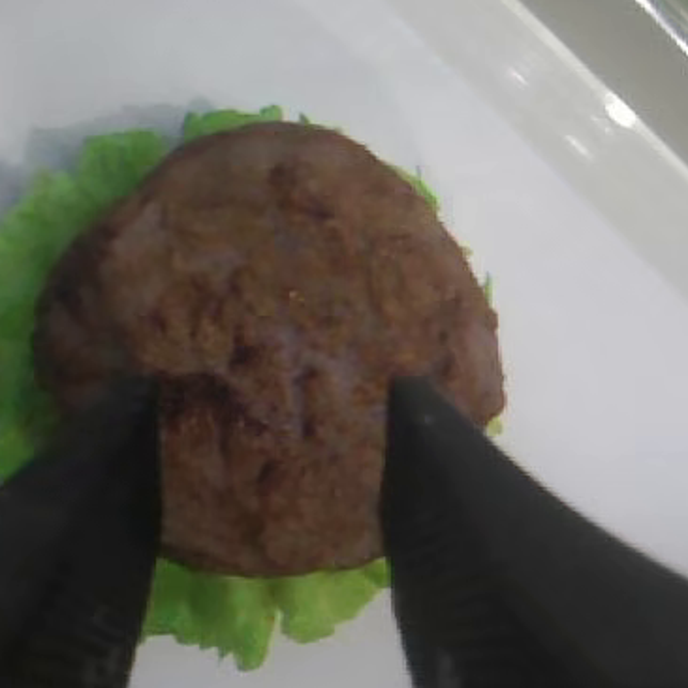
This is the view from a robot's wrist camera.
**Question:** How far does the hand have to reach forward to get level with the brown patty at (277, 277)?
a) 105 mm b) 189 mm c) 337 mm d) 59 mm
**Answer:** d) 59 mm

